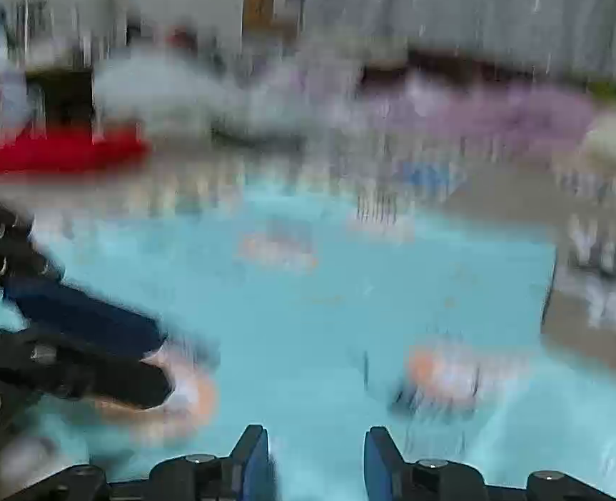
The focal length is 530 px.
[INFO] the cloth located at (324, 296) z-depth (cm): 33
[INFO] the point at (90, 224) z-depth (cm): 46
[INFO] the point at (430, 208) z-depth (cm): 58
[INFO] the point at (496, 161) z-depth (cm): 100
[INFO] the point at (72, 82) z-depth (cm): 146
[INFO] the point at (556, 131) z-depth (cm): 122
